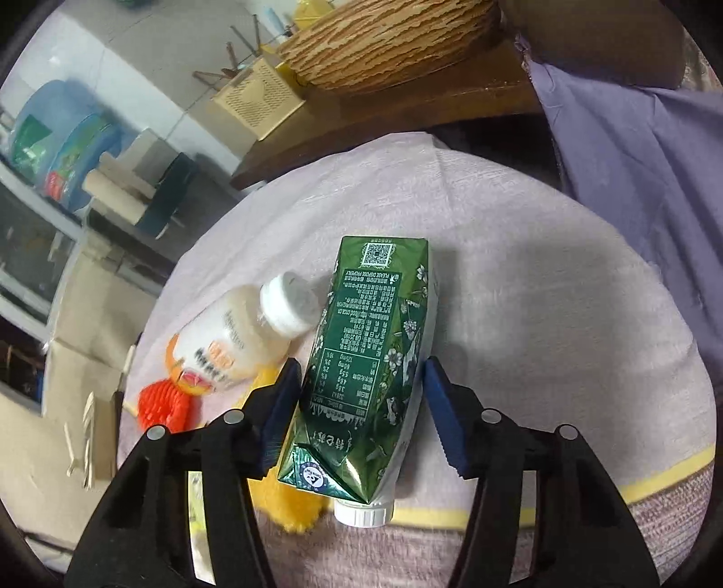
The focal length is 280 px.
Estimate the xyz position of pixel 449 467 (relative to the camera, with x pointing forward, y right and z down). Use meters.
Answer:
(0.110, 0.042, 0.084)

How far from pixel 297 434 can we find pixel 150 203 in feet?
1.91

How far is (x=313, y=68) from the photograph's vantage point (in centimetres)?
29.0

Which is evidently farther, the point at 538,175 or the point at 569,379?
the point at 538,175

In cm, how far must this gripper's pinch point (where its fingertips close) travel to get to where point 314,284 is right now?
9.4

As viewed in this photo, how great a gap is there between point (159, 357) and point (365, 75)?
48.6cm

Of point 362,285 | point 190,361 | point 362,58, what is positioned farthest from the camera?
point 362,58

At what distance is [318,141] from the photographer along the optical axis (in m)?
0.35

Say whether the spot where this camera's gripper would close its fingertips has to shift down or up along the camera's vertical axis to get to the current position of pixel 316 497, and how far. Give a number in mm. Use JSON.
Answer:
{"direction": "down", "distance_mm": 80}

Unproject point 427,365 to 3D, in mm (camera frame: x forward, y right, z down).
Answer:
(110, 27, 30)

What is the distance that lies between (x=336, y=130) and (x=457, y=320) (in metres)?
0.31

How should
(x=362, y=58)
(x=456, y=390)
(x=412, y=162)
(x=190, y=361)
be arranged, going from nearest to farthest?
1. (x=456, y=390)
2. (x=190, y=361)
3. (x=412, y=162)
4. (x=362, y=58)

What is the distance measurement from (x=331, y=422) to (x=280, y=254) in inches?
7.11

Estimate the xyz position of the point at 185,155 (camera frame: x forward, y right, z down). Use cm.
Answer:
(48.6, -40.7, -31.3)

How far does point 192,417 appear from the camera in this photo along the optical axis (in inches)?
8.58

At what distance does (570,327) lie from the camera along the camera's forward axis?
0.350 ft

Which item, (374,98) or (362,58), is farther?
(374,98)

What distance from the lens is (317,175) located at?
0.905ft

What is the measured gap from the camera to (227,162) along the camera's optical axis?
1.801 feet

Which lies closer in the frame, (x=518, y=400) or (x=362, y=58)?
(x=518, y=400)

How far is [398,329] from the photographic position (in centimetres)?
10.5

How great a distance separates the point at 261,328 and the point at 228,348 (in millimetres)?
27

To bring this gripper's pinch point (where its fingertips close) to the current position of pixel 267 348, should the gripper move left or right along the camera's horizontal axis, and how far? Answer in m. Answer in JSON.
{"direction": "left", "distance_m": 0.057}

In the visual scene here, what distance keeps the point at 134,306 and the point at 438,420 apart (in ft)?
3.32

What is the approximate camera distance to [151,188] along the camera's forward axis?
1.414ft

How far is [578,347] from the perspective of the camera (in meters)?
0.10

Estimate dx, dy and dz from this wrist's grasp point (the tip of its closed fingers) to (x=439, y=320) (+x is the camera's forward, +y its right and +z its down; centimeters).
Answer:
(1.6, 4.0, -2.2)
